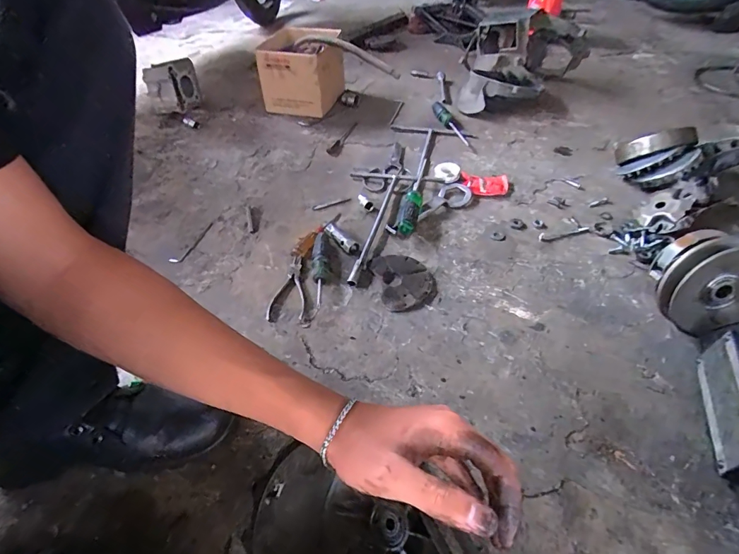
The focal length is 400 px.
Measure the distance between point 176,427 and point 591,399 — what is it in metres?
0.487

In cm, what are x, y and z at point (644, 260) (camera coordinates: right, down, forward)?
(43.8, -2.6, 64.3)

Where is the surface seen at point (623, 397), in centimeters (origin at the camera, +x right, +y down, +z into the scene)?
(31.4, 14.9, 50.0)

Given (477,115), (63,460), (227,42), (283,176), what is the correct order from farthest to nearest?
1. (227,42)
2. (477,115)
3. (283,176)
4. (63,460)

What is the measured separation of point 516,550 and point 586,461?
126 millimetres

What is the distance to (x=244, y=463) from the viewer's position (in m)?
0.460

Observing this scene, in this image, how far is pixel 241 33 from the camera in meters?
1.527

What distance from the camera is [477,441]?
0.262m

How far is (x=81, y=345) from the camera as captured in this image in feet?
0.951

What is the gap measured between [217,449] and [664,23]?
2396 mm

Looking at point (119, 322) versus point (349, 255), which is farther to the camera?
point (349, 255)

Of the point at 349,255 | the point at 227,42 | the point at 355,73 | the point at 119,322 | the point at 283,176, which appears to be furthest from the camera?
the point at 227,42

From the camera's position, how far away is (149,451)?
1.360 ft

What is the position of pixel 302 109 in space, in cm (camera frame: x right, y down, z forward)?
(-16.5, -41.0, 98.8)

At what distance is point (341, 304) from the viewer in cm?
61.4

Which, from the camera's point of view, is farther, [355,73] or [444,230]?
[355,73]

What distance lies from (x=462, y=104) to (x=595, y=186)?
0.459 metres

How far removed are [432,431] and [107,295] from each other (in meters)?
0.242

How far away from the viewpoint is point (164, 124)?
3.287ft

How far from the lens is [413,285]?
626 millimetres

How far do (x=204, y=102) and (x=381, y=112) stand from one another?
46.6 cm

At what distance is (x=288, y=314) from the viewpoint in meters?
0.596

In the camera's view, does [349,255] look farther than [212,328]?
Yes
